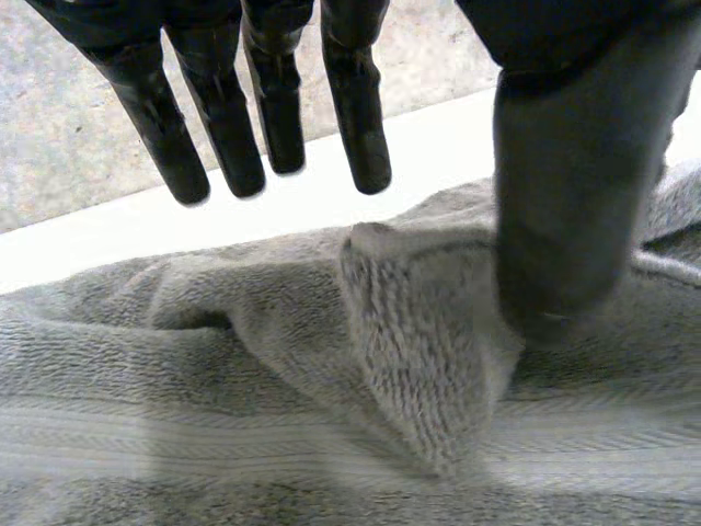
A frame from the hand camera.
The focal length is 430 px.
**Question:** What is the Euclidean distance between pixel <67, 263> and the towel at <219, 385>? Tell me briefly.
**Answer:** The vector from pixel <67, 263> to the towel at <219, 385> has a length of 35.1 centimeters.

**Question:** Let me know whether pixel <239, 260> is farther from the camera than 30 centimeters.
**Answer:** No.

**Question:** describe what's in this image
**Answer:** A black robotic hand with its fingers pointing down hovers over a rumpled gray towel on a white surface, with a speckled light floor behind it.

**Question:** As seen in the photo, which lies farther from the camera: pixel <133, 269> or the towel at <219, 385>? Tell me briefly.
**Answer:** Ranking pixel <133, 269> and the towel at <219, 385> by depth, the farther comes out as pixel <133, 269>.

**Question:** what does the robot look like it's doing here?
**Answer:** It seems to be handling a towel, possibly about to grasp or fold it.

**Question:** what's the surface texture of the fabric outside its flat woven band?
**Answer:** It has a fuzzy, looped pile like terry cloth.

